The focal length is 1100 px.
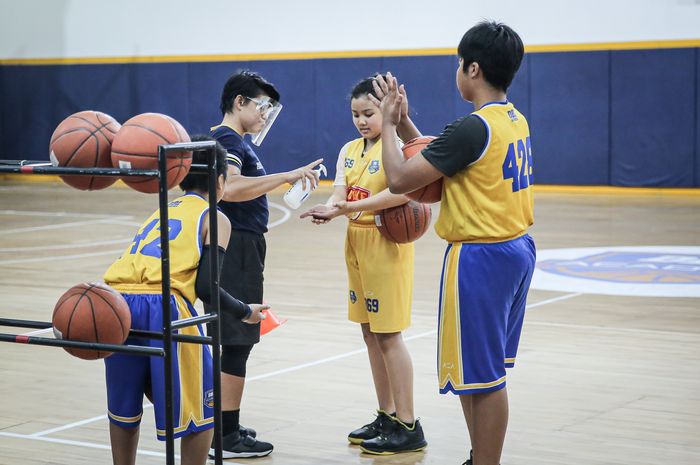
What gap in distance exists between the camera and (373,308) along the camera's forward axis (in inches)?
197

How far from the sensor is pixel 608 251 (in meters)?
11.5

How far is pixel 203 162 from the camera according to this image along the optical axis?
4.30 meters

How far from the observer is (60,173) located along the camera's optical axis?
138 inches

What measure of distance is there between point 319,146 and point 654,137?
20.1ft

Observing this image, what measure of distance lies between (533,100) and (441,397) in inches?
522

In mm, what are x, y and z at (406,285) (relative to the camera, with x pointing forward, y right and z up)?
(5055, 261, -244)

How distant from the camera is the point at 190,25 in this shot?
69.6 feet

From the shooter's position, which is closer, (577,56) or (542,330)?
(542,330)

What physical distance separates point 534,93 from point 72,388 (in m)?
13.6

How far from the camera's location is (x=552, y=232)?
43.2 ft

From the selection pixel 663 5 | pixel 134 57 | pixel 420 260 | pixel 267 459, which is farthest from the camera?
pixel 134 57

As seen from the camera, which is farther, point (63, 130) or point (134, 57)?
point (134, 57)

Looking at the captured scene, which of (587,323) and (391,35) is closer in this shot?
(587,323)

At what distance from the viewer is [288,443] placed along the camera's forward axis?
16.6 ft

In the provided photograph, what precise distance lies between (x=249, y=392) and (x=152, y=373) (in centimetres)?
226

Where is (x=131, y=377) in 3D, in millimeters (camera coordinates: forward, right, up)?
(3869, -771, -512)

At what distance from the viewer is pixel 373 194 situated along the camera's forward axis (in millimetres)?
5055

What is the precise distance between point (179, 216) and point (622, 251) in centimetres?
844

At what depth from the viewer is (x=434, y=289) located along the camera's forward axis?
31.2 feet

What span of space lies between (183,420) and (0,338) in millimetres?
683

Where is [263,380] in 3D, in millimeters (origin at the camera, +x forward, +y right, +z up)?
(6332, -500, -855)

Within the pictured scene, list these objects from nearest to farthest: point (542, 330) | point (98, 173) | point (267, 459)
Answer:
point (98, 173) < point (267, 459) < point (542, 330)
